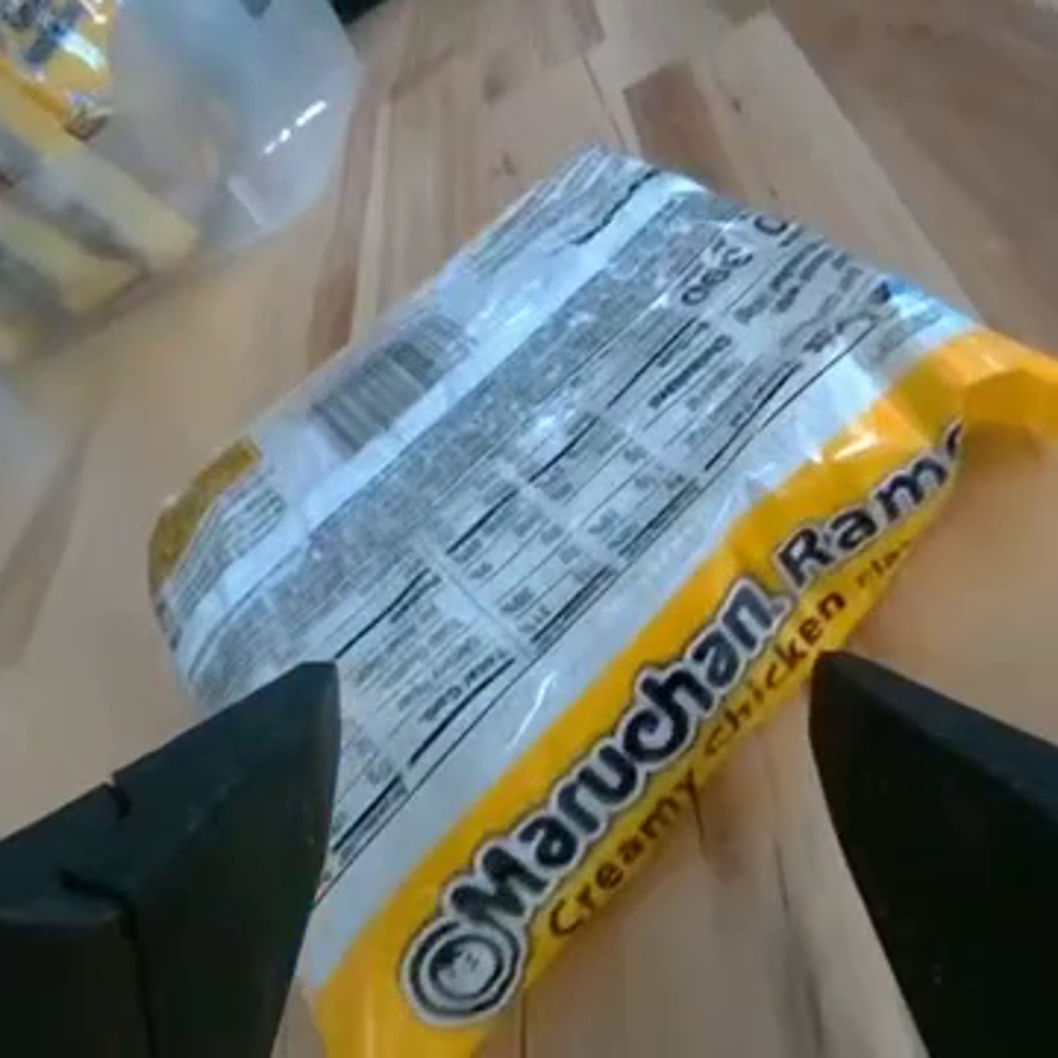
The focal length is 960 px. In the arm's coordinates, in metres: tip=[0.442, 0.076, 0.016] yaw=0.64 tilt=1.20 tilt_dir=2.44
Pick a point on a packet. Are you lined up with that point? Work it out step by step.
Packet: at (562, 559)
Spot straight below the gripper: (609, 728)
Offset right in the picture ≈ -0.002 m
Offset up in the picture ≈ 0.024 m
Picture right, in the arm's axes = (cos(yaw), sin(yaw)) = (cos(0.64), sin(0.64)) = (0.802, 0.597)
Picture up, in the arm's axes = (-sin(yaw), cos(yaw)) = (-0.597, 0.802)
Move = offset right × picture right + offset up × picture up = -0.002 × (0.802, 0.597) + 0.024 × (-0.597, 0.802) = (-0.016, 0.018) m
Goal = tip + move = (0.442, 0.076) + (-0.016, 0.018) = (0.426, 0.094) m
Distance to move = √((-0.016)² + 0.018²) = 0.024 m
Lined up (within 0.02 m)? 0.024 ≥ 0.02, so no
